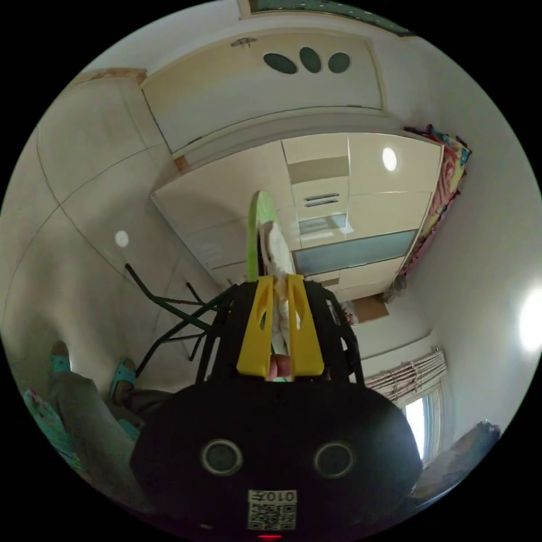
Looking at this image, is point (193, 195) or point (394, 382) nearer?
point (193, 195)

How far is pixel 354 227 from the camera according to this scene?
131.3 centimetres

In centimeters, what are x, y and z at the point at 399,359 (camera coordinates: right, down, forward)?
(211.4, 139.3, 191.8)

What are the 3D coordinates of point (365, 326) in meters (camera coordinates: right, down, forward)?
(1.657, 0.897, 2.473)

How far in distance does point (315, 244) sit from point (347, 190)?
0.584 meters

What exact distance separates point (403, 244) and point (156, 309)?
254.6 cm

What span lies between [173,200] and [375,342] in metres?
3.296

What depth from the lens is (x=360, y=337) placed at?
2382 millimetres

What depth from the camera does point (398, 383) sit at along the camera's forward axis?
5.202 ft

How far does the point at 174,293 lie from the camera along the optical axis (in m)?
1.115

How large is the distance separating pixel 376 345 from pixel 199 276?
287.9 centimetres

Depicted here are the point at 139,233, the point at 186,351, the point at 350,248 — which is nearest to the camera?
the point at 139,233

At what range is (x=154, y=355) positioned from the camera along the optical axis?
0.783 m

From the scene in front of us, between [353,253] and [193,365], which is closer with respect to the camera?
[193,365]

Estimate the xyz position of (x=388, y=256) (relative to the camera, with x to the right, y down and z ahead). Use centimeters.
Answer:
(146.6, -25.1, 169.6)

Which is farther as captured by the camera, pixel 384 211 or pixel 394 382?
pixel 394 382

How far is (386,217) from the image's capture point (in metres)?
1.211

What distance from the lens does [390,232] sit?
1372 millimetres

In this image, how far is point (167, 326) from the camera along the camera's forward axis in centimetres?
97.3

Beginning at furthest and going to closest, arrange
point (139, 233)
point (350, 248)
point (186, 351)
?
point (350, 248), point (186, 351), point (139, 233)

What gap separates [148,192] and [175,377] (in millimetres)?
1397

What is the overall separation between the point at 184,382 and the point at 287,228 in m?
1.507

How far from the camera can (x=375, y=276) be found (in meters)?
2.045
